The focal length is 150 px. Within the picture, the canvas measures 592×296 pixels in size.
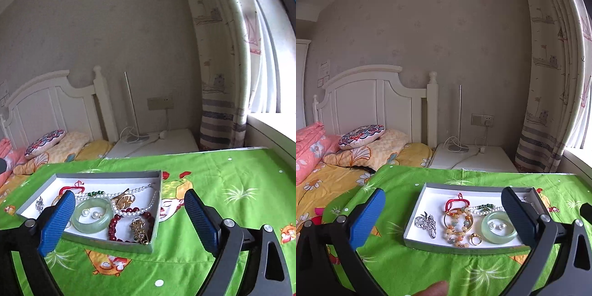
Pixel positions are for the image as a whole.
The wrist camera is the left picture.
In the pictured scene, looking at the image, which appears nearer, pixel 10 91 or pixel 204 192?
pixel 204 192

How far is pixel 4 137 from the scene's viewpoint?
1347 millimetres

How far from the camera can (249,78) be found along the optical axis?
0.373m

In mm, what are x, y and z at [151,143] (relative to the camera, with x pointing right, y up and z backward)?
(18, 27, -913)

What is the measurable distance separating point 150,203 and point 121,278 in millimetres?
141

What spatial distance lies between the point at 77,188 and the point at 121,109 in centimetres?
83.8

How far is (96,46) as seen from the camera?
0.893 metres

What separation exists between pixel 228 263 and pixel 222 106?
2.428 ft

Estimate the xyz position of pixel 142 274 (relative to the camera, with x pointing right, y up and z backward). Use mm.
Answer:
(-1, -158, -142)

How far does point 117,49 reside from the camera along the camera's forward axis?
896mm

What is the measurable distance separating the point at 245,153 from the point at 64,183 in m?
0.506

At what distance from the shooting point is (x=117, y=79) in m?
0.989

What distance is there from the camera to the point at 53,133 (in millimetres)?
967

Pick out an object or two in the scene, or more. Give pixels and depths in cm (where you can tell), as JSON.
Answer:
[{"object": "pearl necklace", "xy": [137, 206]}, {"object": "grey-rimmed white tray", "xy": [130, 246], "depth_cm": 16.3}, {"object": "pale green jade bangle", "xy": [92, 225]}, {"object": "green cartoon-print cloth", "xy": [240, 191], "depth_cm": 24.6}]

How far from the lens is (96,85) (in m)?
0.962

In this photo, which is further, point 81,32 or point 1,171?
point 81,32

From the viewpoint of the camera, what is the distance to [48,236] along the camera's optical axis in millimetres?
57

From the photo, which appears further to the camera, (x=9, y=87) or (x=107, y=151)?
(x=9, y=87)
